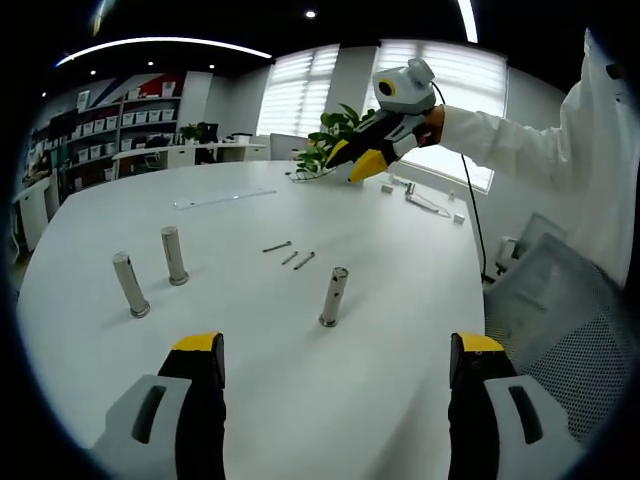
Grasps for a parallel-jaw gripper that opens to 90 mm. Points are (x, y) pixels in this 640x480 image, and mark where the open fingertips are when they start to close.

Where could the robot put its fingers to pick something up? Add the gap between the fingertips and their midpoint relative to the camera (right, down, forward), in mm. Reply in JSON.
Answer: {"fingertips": [[313, 300], [352, 296]], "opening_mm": 38, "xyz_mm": [1, 49, 189]}

